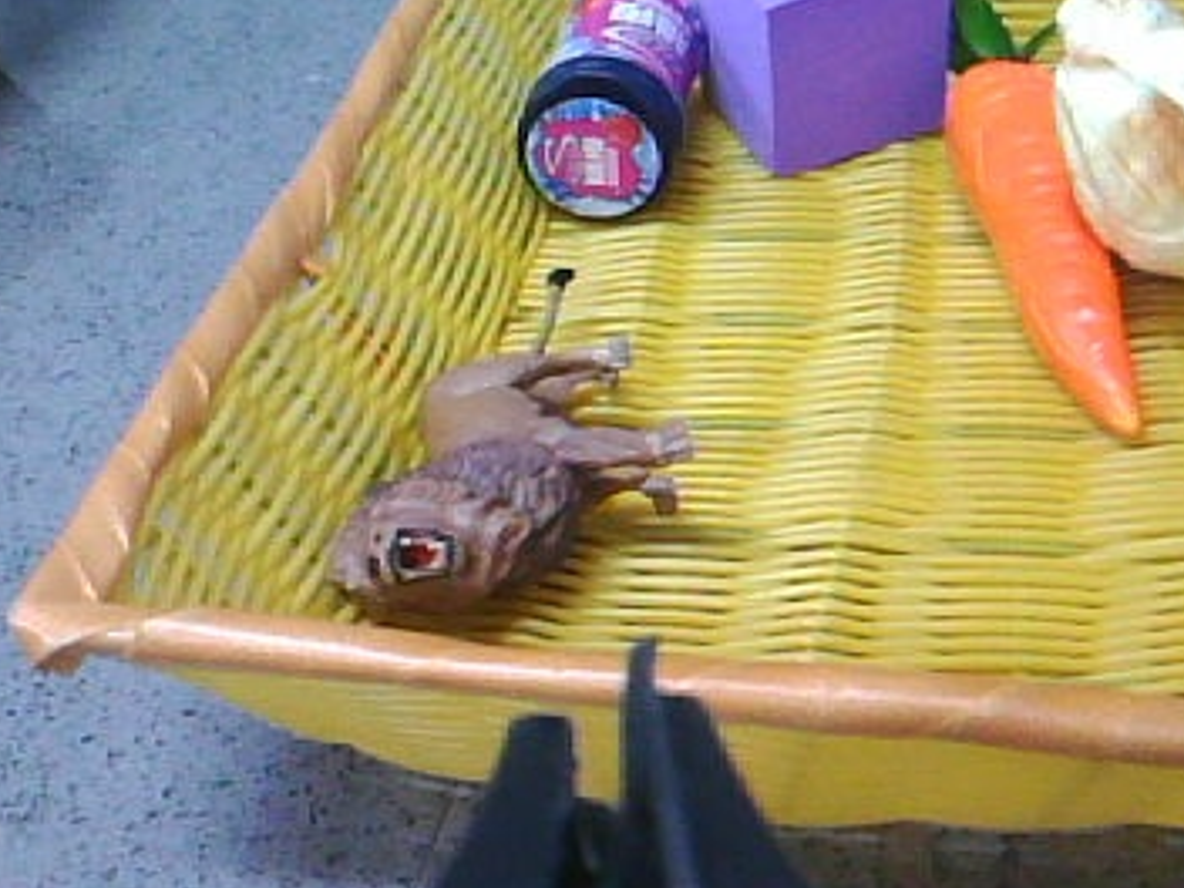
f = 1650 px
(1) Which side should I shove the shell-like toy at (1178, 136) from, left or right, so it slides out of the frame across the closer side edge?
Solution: Left
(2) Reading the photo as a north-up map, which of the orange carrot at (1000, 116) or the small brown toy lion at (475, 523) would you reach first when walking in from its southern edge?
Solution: The small brown toy lion
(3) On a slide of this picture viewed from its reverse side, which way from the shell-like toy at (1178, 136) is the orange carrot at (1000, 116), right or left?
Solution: Right
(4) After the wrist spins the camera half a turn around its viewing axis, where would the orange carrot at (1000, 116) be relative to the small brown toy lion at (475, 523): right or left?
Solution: Left
